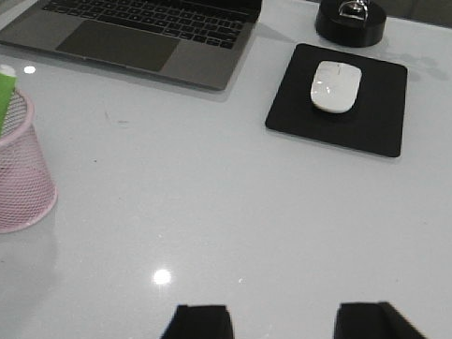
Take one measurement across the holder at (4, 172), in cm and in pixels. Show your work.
Physical span ≈ 12.1 cm
Edge pixels: (16, 90), (16, 230)
Span in pixels = 230 - 90 = 140 px
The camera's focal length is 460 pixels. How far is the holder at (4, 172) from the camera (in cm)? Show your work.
Distance from the camera = focal length × physical span / span in pixels = 460 × 12.1 / 140 = 39.8 cm
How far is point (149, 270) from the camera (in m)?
0.403
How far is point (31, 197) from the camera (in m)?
0.407
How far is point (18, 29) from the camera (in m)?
0.606
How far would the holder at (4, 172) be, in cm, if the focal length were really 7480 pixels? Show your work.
Distance from the camera = focal length × physical span / span in pixels = 7480 × 12.1 / 140 = 646.5 cm
